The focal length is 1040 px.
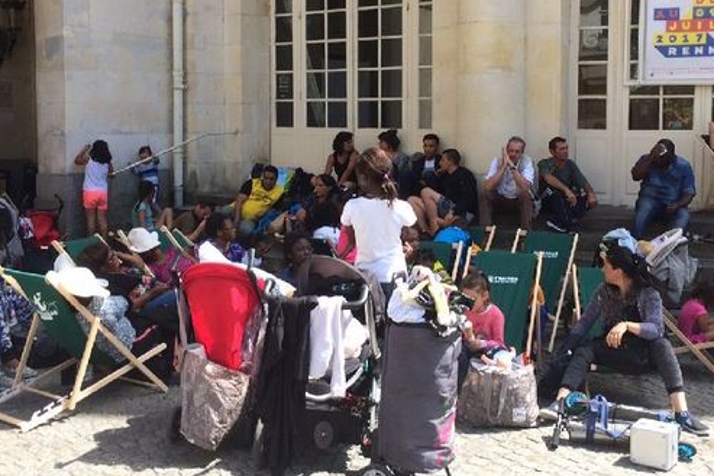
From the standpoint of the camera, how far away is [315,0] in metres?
12.0

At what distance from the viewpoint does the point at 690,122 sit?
10.0 m

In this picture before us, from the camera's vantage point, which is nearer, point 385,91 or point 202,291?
point 202,291

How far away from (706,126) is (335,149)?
12.4ft

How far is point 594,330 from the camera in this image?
21.5 ft

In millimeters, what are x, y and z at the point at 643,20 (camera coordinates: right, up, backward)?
(2770, 2098, -9980)

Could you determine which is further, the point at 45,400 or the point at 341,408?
the point at 45,400

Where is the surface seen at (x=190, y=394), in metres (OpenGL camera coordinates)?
(-0.87, -0.81, -5.39)

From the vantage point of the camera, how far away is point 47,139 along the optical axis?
11779 mm

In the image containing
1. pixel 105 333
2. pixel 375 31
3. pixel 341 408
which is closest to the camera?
pixel 341 408

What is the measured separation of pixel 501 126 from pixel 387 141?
4.44 ft

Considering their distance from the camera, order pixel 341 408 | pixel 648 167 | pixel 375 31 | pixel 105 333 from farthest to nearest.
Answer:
pixel 375 31 → pixel 648 167 → pixel 105 333 → pixel 341 408

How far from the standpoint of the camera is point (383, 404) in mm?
4817

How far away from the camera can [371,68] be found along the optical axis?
1161 cm

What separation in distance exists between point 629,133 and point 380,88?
2.85 meters

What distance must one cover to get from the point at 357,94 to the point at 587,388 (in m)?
5.89

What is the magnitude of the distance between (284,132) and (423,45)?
2176mm

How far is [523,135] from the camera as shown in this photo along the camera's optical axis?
1018 cm

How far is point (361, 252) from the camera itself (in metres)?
6.08

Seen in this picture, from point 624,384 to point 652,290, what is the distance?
0.94m

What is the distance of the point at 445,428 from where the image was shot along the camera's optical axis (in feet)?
15.7

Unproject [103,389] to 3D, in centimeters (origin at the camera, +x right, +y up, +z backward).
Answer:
(-167, -100, -686)

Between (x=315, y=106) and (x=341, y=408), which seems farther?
(x=315, y=106)
